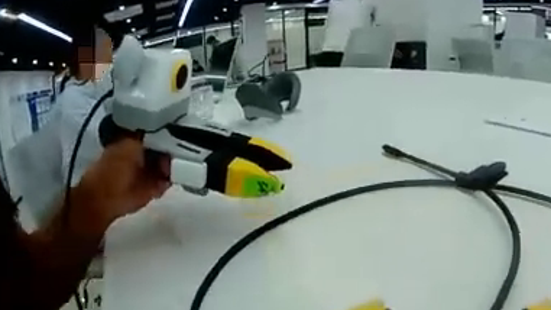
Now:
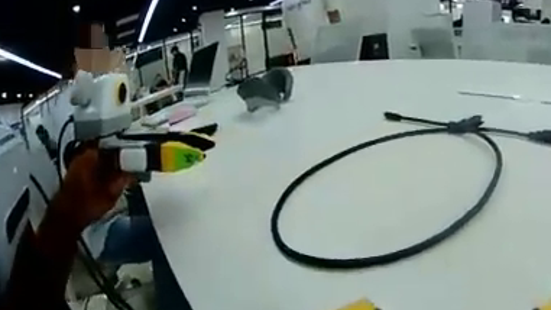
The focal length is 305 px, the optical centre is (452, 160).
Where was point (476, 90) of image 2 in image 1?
[507, 119]
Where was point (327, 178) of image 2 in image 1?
[277, 244]
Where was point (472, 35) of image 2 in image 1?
[512, 50]
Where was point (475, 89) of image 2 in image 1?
[506, 117]
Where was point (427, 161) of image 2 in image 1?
[413, 237]
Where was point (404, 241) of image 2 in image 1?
out of view
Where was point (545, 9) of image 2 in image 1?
out of view
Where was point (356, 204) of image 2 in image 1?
[293, 303]
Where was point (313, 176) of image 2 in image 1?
[264, 234]
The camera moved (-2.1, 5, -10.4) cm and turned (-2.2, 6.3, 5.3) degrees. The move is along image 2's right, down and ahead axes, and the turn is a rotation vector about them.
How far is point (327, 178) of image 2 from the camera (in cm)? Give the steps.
In image 1: (277, 244)
Lens distortion: too large to triangulate
Depth ≈ 28.7 cm
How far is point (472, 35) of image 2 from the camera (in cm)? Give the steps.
In image 1: (512, 50)
Lens distortion: too large to triangulate
Depth ≈ 121.4 cm
